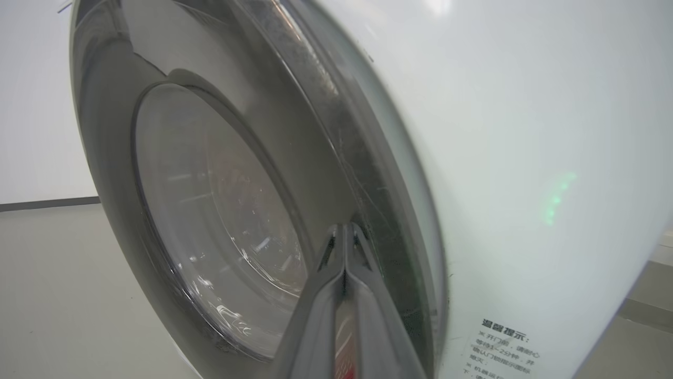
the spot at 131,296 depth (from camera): 81.5 cm.
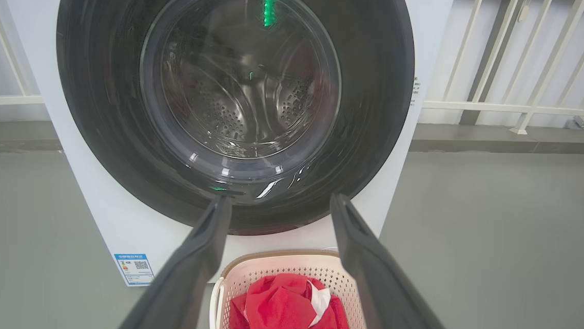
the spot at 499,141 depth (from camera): 135.8 cm.
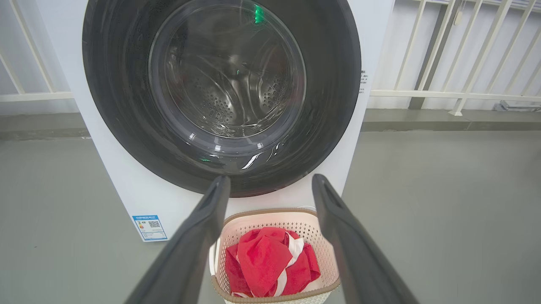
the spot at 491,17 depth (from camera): 113.8 cm.
